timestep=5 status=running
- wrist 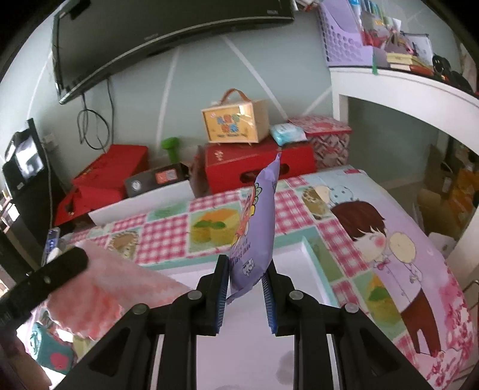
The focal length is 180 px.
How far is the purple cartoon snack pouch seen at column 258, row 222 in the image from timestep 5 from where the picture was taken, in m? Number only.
0.089
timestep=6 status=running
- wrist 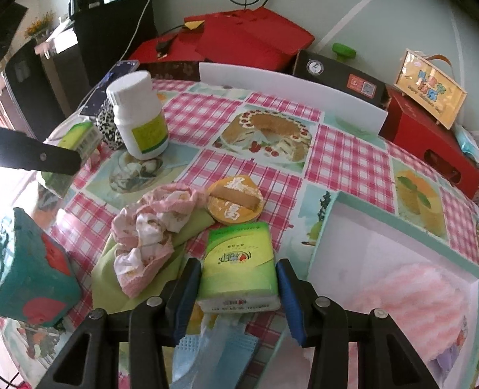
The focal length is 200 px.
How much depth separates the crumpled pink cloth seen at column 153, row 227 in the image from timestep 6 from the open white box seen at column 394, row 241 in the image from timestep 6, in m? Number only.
0.030
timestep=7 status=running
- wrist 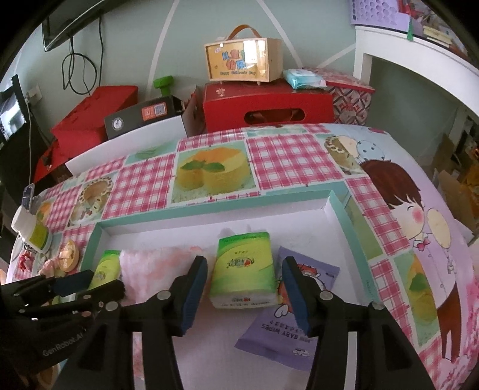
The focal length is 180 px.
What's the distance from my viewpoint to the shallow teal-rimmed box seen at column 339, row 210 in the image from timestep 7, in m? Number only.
0.168
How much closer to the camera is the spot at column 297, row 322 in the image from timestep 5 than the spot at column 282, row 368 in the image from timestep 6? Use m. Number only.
0.040
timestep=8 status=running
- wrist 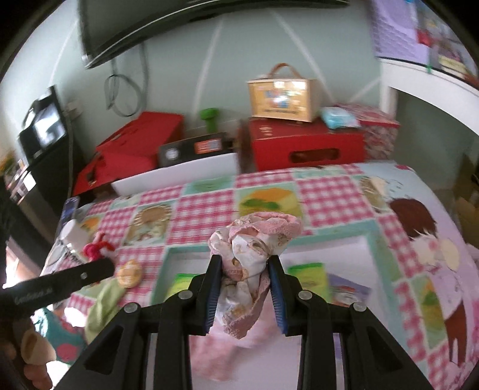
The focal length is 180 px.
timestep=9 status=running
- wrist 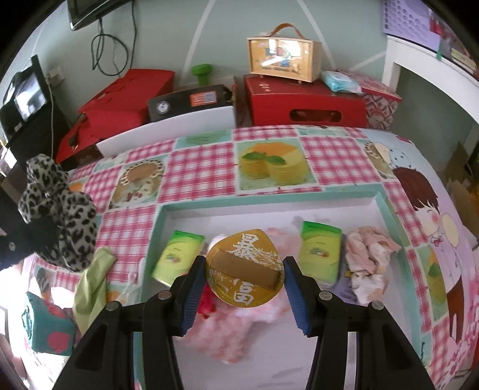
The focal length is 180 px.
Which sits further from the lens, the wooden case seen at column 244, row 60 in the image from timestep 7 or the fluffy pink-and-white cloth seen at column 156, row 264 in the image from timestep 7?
wooden case
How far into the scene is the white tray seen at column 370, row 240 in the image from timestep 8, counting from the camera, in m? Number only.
0.205
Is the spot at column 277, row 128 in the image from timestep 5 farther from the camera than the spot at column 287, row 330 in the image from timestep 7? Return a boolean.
true
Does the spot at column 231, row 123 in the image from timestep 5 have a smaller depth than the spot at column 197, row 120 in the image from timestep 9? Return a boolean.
false
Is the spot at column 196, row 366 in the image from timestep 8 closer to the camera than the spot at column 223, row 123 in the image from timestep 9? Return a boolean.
true
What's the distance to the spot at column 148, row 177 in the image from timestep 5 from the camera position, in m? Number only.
0.457
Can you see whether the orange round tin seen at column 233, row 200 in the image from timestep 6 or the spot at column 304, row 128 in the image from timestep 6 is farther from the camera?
spot at column 304, row 128 in the image from timestep 6
